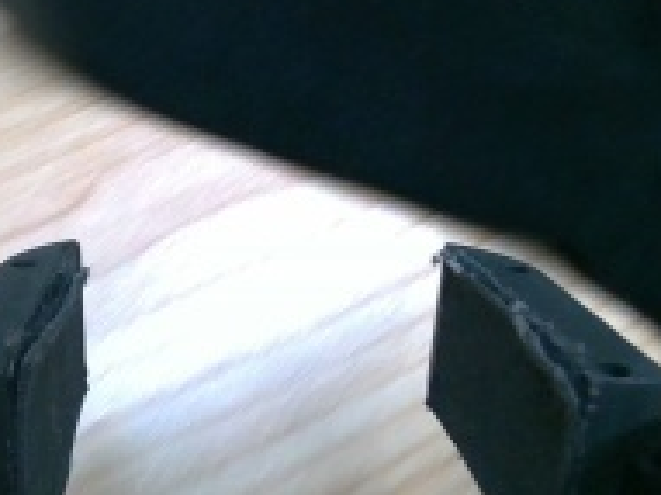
The z-distance from the camera to the sock at pixel <493, 67> is 17.1 cm.
The distance from the camera to point <306, 81> is 15.9 cm.
Taking point <167, 361> as the reference, point <548, 254> is farther away by 2.8 cm.
Point <84, 192> appears at a camera distance of 13.7 cm.
In this photo, of point <192, 472> and point <652, 340>, the more distant one is point <652, 340>.
The Euclidean distance from point <403, 472> to the sock at pixel <493, 67> measures 9.1 cm.
